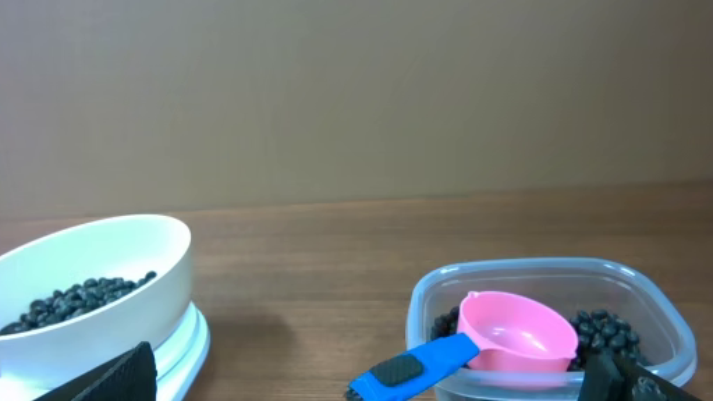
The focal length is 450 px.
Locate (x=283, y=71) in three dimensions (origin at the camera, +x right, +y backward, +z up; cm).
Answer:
(-9.3, -58.7, 16.5)

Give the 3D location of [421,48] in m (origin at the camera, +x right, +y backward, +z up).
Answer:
(0.080, -0.552, 0.186)

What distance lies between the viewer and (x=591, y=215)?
0.522 meters

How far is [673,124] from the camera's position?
550mm

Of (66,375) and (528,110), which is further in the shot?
(528,110)

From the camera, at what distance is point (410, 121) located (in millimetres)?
593

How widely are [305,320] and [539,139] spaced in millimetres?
381

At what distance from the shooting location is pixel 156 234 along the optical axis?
0.415 metres

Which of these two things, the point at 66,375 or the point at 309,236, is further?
the point at 309,236

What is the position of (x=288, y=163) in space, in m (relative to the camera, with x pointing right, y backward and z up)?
(-0.094, -0.641, 0.052)

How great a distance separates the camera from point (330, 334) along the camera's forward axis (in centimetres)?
39.1

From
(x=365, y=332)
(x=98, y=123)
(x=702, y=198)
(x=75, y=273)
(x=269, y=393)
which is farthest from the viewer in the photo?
(x=98, y=123)

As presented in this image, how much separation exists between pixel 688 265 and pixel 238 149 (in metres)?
0.549

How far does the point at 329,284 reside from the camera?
461mm

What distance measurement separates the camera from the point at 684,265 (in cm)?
41.3

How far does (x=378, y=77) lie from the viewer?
574 millimetres

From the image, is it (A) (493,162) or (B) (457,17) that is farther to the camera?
(A) (493,162)

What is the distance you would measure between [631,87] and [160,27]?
0.592m

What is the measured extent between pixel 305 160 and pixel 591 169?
1.267ft

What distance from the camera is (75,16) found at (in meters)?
0.591

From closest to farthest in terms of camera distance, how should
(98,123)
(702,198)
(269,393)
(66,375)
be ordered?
(66,375)
(269,393)
(702,198)
(98,123)

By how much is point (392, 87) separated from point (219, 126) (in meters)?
0.244

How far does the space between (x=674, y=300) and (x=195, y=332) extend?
0.405 meters
